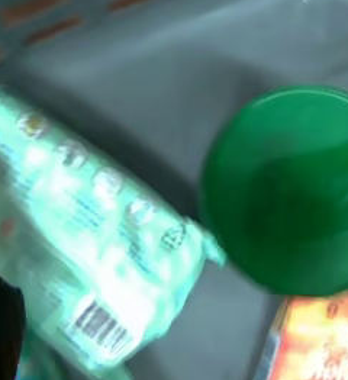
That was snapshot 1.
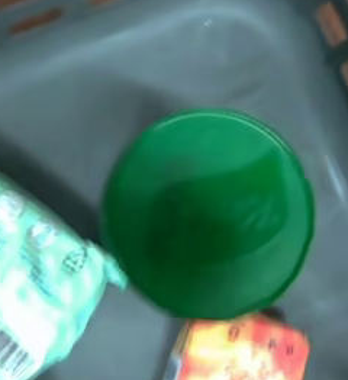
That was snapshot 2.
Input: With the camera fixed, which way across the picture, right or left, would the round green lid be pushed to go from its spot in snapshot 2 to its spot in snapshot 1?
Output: right
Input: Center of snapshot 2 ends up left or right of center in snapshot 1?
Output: right
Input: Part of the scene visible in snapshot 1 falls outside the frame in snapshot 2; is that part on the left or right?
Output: left
